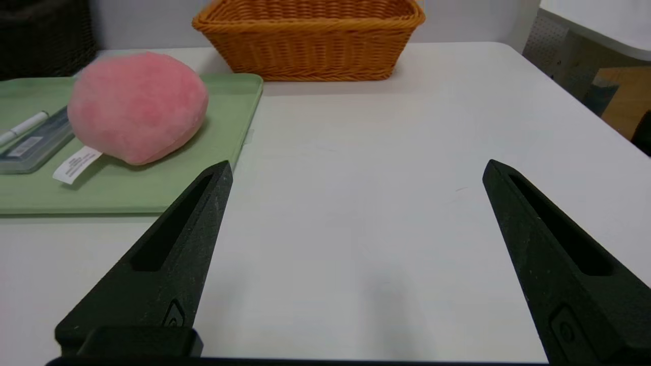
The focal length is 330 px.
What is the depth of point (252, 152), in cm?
33.8
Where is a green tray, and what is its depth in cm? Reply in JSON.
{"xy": [116, 188], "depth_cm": 29.7}
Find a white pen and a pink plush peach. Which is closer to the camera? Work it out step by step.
White pen: pixel (39, 117), depth ~ 39.4 cm
Pink plush peach: pixel (139, 99), depth ~ 28.8 cm
Compare the depths: 28.8 < 39.4
Answer: pink plush peach
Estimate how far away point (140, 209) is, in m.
0.274
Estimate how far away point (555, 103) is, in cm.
40.2
